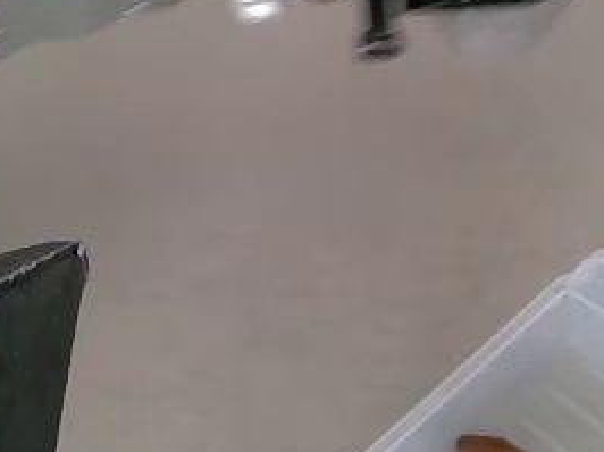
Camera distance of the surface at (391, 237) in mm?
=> 320 mm
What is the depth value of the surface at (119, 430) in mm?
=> 293 mm
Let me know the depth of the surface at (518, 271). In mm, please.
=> 299 mm
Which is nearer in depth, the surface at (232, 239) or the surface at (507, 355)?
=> The surface at (507, 355)
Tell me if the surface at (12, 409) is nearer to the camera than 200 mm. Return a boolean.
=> True
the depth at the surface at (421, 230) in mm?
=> 319 mm
